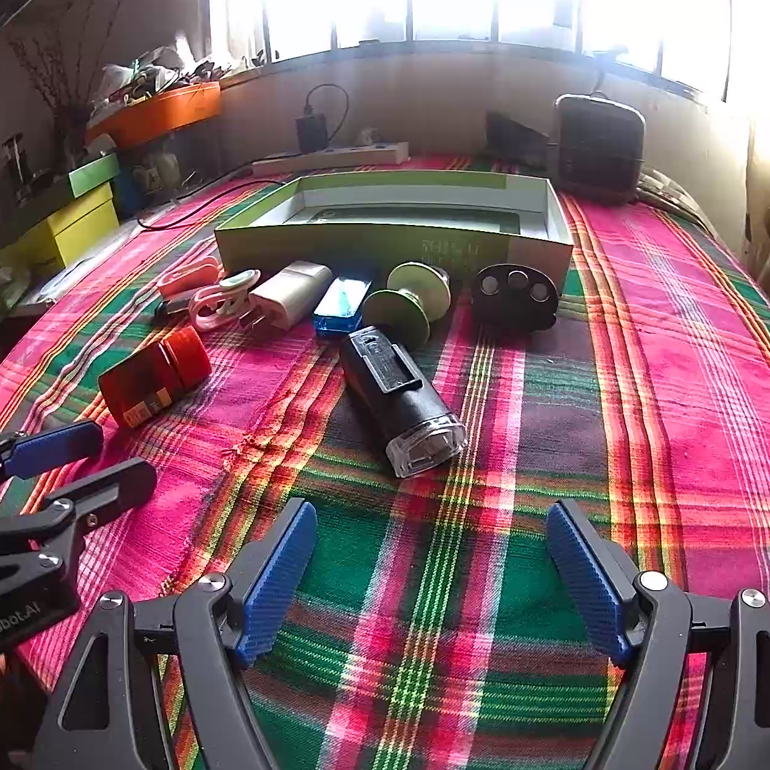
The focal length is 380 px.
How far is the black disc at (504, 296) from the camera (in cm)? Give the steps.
True size ~ 4.5 cm
Edges: (473, 291), (558, 305)
Apparent size = sqrt((558 - 473)**2 + (305 - 291)**2) = 86 px
Distance = focal length * true size / apparent size = 380 * 4.5 / 86 = 19.9 cm
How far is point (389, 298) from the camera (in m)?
0.163
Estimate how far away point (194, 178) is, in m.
0.532
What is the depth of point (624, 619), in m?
0.062
